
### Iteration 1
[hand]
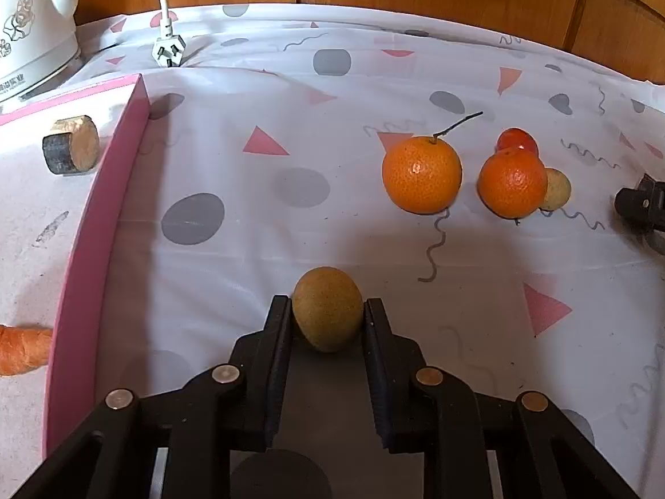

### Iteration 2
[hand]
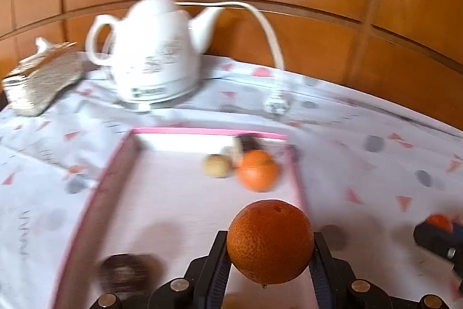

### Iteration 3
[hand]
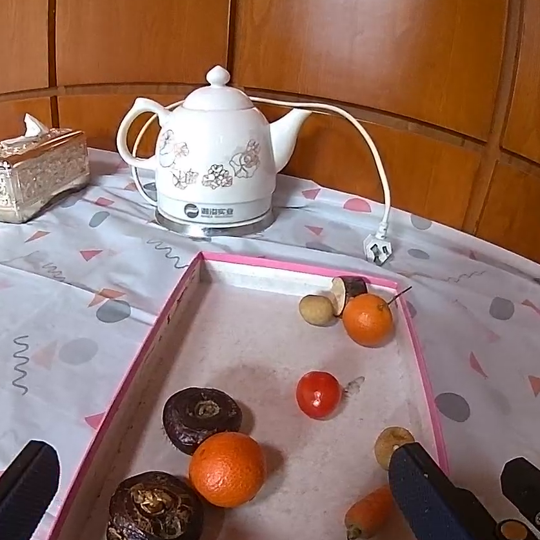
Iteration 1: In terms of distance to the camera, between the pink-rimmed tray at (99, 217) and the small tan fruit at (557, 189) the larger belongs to the small tan fruit.
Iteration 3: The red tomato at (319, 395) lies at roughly 234 millimeters from the camera.
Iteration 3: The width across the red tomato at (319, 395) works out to 29 millimeters.
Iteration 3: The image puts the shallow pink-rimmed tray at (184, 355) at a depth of 284 millimeters.
